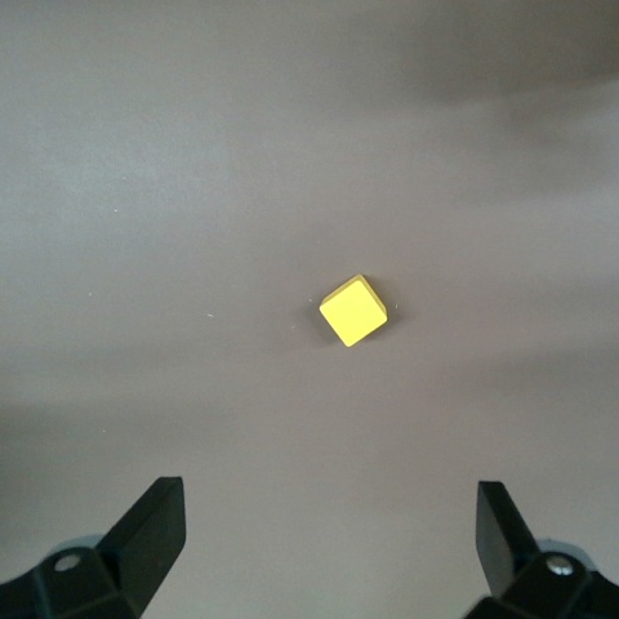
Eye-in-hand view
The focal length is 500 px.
Question: Is the gripper going to be short of the yellow block @ (355, 312) even after moving 47 centimeters in the direction it points?
Answer: Nope

Question: With depth held fixed, what translation aligns the gripper with the yellow block @ (355, 312)? Reply in plain English.
Answer: 0.1 centimeters to the right and 2.2 centimeters up.

